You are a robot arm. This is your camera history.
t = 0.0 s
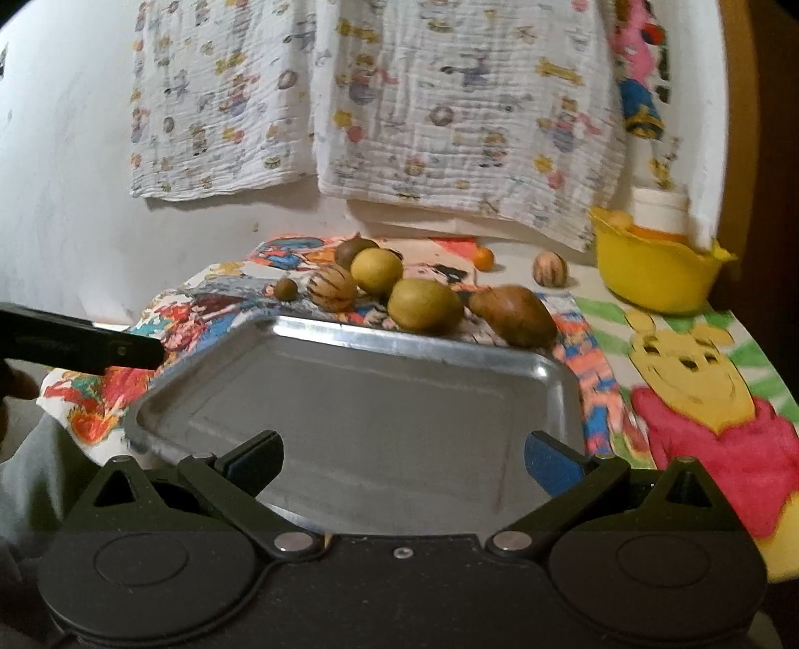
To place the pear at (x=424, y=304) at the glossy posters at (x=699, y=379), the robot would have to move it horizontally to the right in the image.
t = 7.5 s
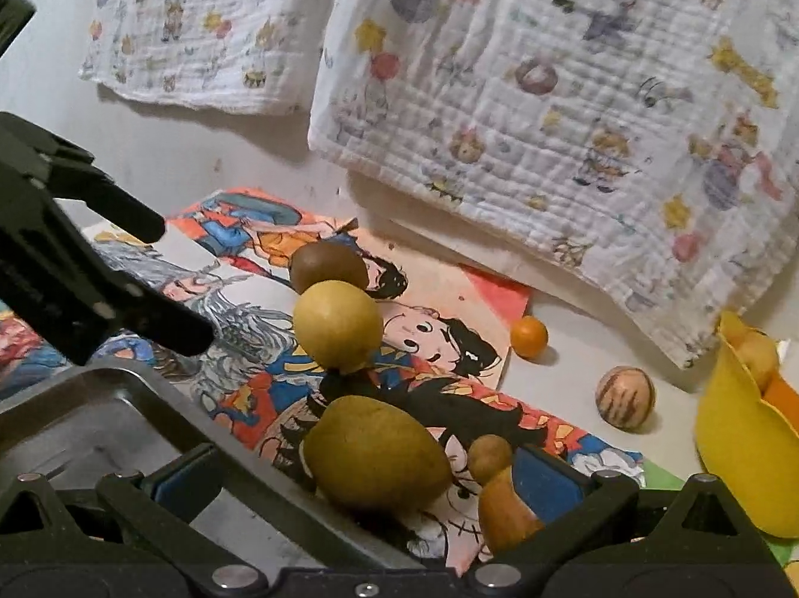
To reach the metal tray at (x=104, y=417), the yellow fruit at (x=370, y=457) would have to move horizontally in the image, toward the left.
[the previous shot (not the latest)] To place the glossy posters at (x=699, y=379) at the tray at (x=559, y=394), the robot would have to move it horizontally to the left in the image.
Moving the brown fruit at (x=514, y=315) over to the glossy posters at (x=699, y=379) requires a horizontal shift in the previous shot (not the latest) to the right.
